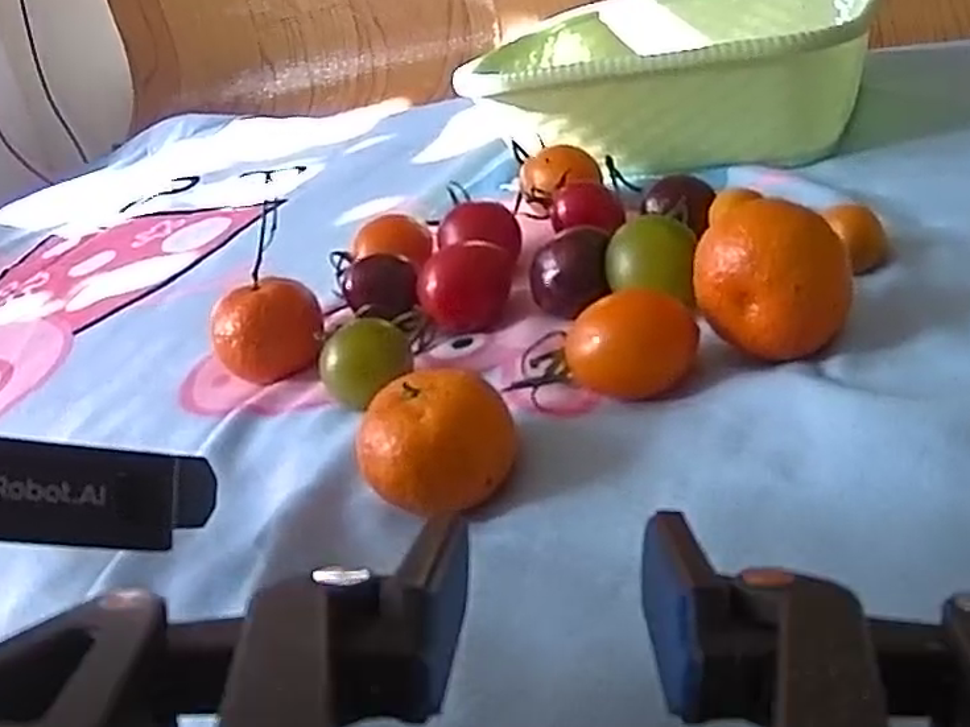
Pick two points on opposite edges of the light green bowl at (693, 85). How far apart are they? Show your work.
Real span ≈ 14.4 cm
Edges: (478, 109), (865, 59)
Span in pixels = √((865 - 478)² + (109 - 59)²) = 390 px
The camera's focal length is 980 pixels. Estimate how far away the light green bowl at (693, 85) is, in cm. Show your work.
Distance = focal length × real span / span in pixels = 980 × 14.4 / 390 = 36.2 cm
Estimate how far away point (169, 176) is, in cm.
56.6
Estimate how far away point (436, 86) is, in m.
0.573
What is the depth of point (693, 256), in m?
0.263
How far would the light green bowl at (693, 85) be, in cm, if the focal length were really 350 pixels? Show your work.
Distance = focal length × real span / span in pixels = 350 × 14.4 / 390 = 12.9 cm
